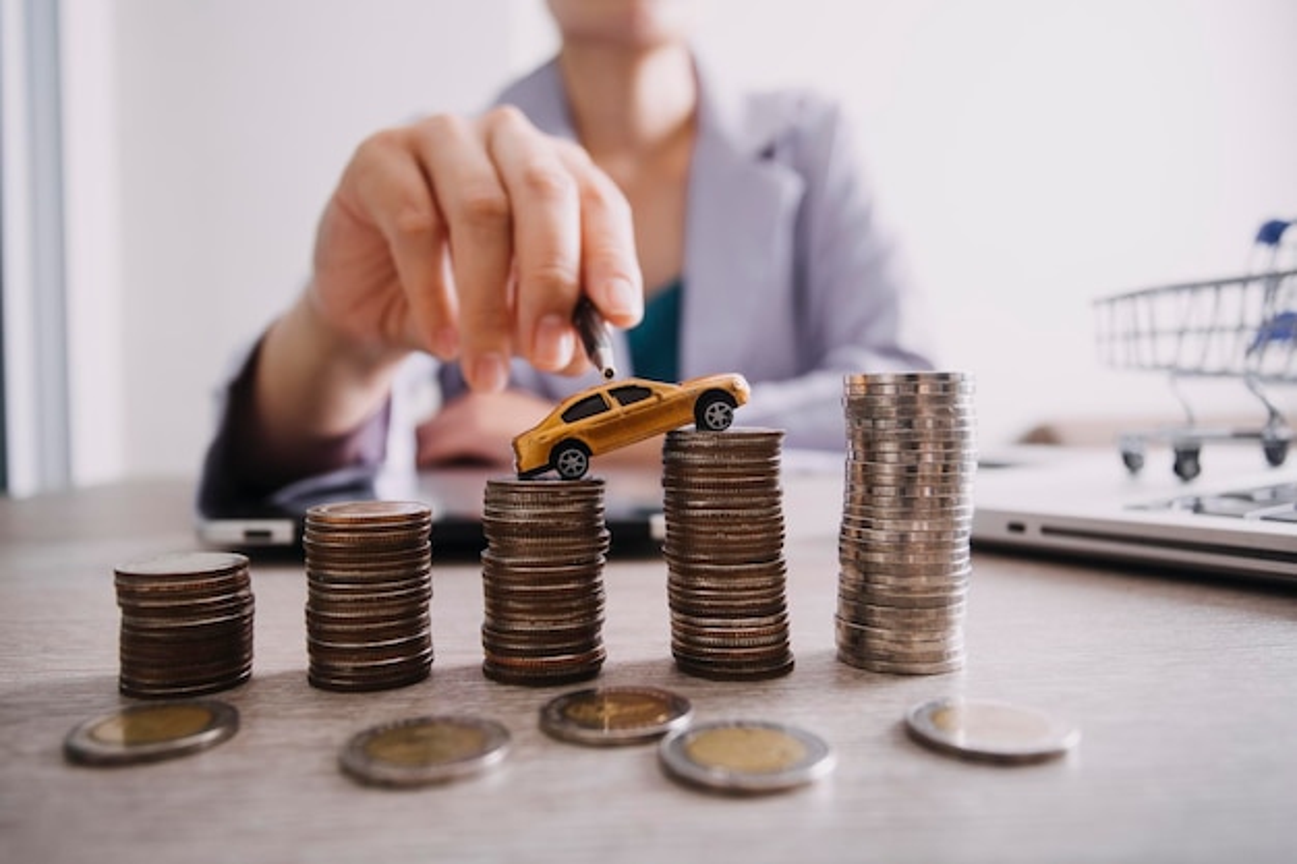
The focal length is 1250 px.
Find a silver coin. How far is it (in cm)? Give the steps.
Position in the image: (746, 757)
Endpoints: (659, 755), (833, 759)
Size in pixels = √((833 - 659)² + (759 - 755)²) = 174 px
Physical size ≈ 2.6 cm
Distance = focal length · physical size / size in pixels = 1250 · 2.6 / 174 = 18.7 cm
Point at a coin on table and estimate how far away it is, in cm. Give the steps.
Position in the image: (152, 732)
Endpoints: (63, 749), (237, 717)
Size in pixels = √((237 - 63)² + (749 - 717)²) = 177 px
Physical size ≈ 2.8 cm
Distance = focal length · physical size / size in pixels = 1250 · 2.8 / 177 = 19.8 cm
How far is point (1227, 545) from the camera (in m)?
0.270
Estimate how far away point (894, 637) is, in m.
0.226
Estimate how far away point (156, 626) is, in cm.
21.8
